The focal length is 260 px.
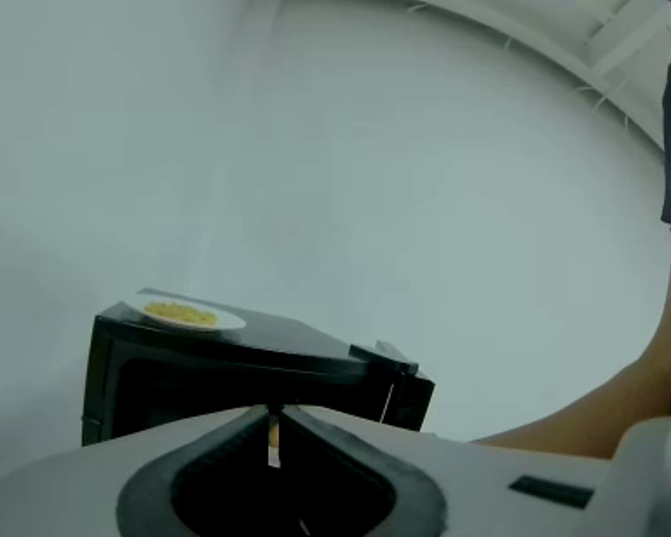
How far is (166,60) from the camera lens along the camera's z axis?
0.584 meters

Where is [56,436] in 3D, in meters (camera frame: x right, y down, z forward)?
(-0.686, 0.444, 0.358)

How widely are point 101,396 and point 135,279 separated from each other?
64.3 cm

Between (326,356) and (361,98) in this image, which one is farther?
(361,98)

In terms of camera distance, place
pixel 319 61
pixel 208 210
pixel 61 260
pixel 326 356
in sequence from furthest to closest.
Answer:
pixel 319 61 > pixel 208 210 > pixel 61 260 > pixel 326 356

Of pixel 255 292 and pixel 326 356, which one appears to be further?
pixel 255 292

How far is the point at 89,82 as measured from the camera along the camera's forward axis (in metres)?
0.357

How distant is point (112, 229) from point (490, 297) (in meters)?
1.378

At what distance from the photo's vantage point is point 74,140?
365mm

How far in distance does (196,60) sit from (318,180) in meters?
0.660

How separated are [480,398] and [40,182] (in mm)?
1598

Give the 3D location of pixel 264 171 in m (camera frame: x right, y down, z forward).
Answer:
(-0.269, -0.386, 0.977)

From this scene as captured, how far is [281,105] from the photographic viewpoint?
1009mm

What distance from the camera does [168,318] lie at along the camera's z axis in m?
0.242

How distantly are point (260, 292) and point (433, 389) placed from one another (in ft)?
2.413

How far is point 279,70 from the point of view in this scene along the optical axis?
3.355 feet

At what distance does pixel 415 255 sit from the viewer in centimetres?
104.1

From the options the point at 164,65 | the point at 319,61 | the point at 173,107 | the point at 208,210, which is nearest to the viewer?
the point at 164,65

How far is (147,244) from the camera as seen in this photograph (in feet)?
2.327

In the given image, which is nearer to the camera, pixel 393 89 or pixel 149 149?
pixel 149 149

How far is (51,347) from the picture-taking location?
36.9 cm

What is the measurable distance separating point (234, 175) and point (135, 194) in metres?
0.421

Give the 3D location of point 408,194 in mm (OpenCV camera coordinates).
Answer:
(297, -294, 1056)
